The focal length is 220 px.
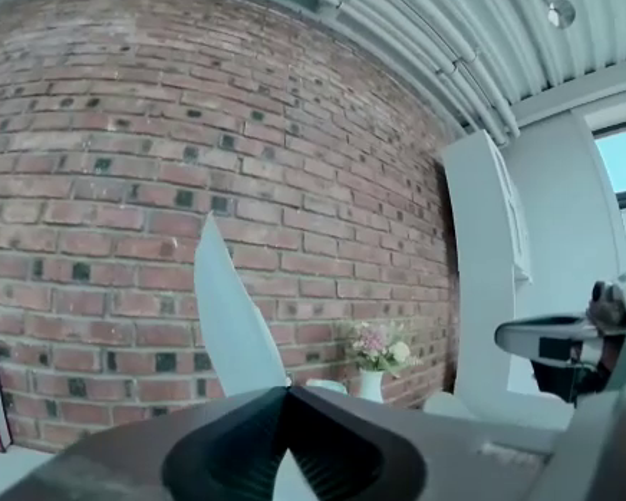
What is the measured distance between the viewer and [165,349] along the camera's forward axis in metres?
0.339

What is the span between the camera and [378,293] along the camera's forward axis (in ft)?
2.248

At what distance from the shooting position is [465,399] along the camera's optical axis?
73.5 centimetres

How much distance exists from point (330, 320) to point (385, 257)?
1.012 feet

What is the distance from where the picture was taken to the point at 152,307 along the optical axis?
1.123 feet

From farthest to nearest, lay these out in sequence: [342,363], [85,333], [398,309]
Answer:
[398,309], [342,363], [85,333]

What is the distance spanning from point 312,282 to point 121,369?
0.481 metres

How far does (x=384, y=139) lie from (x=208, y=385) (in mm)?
1052

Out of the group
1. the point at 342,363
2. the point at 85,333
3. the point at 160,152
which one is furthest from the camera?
the point at 342,363

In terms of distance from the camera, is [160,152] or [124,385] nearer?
[124,385]

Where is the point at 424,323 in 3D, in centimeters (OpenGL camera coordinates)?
(46.0, -28.6, -81.5)

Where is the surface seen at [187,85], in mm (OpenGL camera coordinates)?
(-319, 463, -459)

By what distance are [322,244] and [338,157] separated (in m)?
0.314

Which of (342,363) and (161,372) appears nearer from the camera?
(161,372)

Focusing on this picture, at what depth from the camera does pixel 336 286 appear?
23.54 inches

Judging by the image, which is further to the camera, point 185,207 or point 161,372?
point 185,207

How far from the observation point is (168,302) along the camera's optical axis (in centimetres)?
36.2

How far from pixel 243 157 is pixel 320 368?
0.586 m

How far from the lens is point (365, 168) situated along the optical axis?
0.764 metres

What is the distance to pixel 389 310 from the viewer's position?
27.80 inches

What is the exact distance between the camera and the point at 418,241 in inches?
34.38

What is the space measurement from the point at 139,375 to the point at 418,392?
0.964m

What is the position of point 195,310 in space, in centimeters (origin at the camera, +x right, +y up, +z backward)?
(-23.9, -12.2, -38.9)
